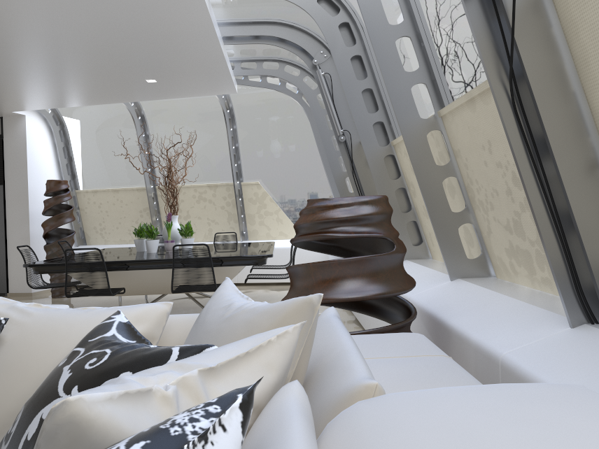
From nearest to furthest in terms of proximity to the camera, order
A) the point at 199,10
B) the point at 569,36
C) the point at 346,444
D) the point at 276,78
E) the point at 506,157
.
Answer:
1. the point at 346,444
2. the point at 569,36
3. the point at 506,157
4. the point at 199,10
5. the point at 276,78

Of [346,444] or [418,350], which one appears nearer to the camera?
[346,444]

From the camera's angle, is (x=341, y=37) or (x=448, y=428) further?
(x=341, y=37)

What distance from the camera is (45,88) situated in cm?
799

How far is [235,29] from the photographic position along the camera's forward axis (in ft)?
21.8

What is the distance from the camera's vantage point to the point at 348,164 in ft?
22.2

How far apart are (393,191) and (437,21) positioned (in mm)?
2043

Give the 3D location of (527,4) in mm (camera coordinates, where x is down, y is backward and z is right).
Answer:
(-744, -2080, 772)

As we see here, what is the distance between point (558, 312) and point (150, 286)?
16.7 ft

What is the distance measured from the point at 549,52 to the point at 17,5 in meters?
4.35

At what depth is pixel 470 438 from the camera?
2.74ft

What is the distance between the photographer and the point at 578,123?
2092 millimetres

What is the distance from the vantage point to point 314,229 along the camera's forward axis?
291cm

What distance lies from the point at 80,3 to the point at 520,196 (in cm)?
381

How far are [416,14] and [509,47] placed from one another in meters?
1.60

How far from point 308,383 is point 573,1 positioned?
4.74 feet

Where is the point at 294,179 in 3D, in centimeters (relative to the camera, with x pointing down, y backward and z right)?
(-75, -1026, -8)

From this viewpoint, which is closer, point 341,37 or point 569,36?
point 569,36

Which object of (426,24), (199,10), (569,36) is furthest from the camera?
(199,10)

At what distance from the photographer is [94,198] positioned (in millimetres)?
11009

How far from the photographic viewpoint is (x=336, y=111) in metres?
6.68

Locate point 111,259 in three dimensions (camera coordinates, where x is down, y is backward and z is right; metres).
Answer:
(0.36, -6.35, -1.92)

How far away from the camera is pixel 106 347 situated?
1.43 meters
